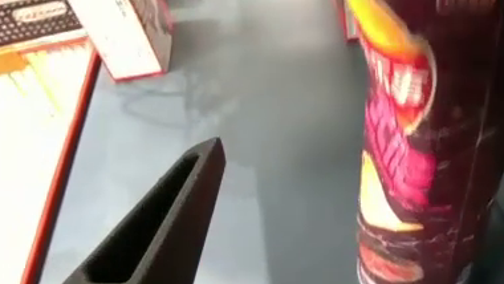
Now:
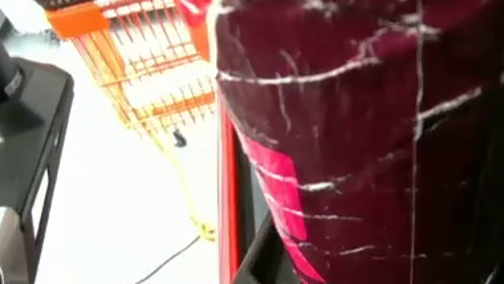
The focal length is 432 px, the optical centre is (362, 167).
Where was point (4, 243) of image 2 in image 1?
out of view
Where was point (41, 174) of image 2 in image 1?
out of view
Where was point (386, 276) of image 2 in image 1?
on the gripper
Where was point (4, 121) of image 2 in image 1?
out of view
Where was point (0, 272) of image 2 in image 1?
out of view
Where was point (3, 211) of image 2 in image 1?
out of view
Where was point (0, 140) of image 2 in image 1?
out of view
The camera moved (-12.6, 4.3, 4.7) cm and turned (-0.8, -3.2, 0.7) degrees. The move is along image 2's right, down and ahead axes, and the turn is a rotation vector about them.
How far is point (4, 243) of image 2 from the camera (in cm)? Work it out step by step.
In image 1: out of view, so can't triangulate
Estimated depth: about 34.2 cm
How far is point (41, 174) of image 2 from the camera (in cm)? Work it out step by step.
In image 1: out of view, so can't triangulate
Estimated depth: about 41.1 cm
